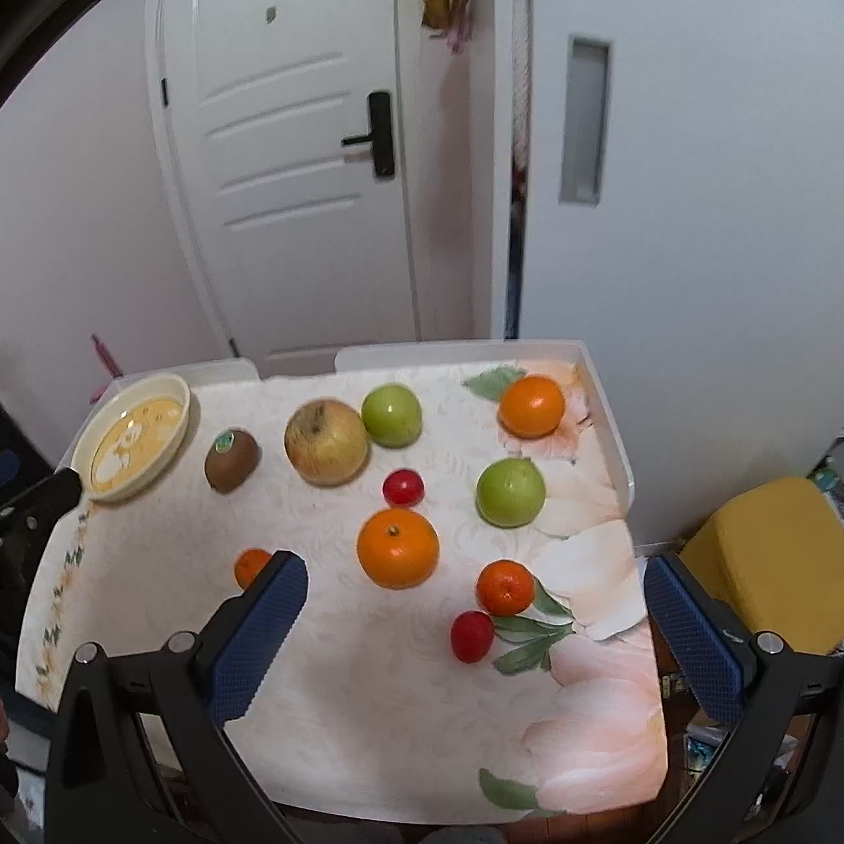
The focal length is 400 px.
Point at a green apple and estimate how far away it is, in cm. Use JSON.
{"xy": [511, 490], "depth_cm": 27.8}
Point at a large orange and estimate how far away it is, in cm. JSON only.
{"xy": [398, 548], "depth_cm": 24.6}
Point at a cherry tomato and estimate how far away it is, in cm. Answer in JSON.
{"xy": [472, 635], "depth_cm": 22.4}
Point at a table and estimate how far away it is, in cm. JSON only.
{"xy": [369, 727], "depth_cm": 19.9}
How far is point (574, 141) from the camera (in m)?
0.303
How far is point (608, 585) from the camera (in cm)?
26.5
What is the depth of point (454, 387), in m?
0.412
